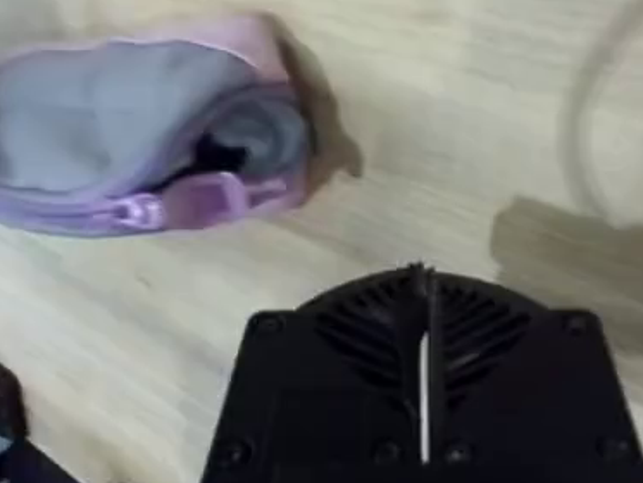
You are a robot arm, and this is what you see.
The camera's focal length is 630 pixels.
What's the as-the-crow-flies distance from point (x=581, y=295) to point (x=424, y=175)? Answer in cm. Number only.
7.5

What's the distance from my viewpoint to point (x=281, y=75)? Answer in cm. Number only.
26.1

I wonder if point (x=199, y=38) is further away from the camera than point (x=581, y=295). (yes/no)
yes

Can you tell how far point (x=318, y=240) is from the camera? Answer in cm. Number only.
29.4

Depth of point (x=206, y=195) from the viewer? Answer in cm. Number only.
25.0

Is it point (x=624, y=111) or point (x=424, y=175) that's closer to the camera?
point (x=624, y=111)

